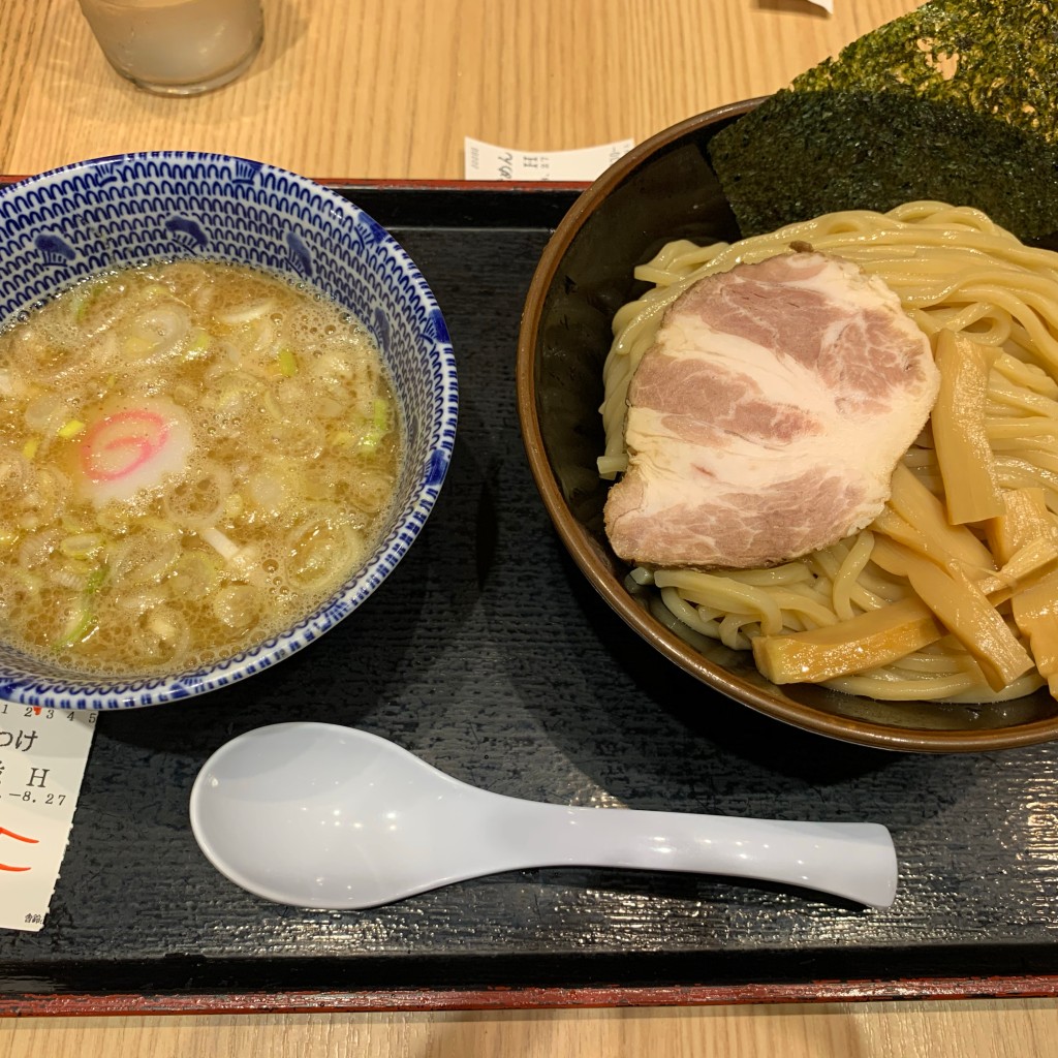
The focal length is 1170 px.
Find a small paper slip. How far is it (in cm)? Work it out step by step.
Pixel: (537, 162)
Opposite edges: (464, 164), (630, 149)
Apparent span = sqrt((630 - 464)**2 + (164 - 149)**2) = 167 px
True span ~ 5.2 cm
Depth = focal length * true span / apparent span = 1170 * 5.2 / 167 = 36.4 cm
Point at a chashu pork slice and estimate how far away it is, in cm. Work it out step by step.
Pixel: (769, 413)
Opposite edges: (629, 560), (890, 290)
Apparent span = sqrt((890 - 629)**2 + (560 - 290)**2) = 376 px
True span ~ 8.6 cm
Depth = focal length * true span / apparent span = 1170 * 8.6 / 376 = 26.8 cm
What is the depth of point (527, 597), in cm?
28.9
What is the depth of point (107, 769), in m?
0.265
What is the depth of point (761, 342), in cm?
27.5
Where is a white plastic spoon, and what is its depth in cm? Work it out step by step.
Pixel: (460, 829)
Opposite edges: (190, 807), (894, 866)
Apparent span = sqrt((894 - 190)**2 + (866 - 807)**2) = 706 px
True span ~ 15.4 cm
Depth = focal length * true span / apparent span = 1170 * 15.4 / 706 = 25.5 cm
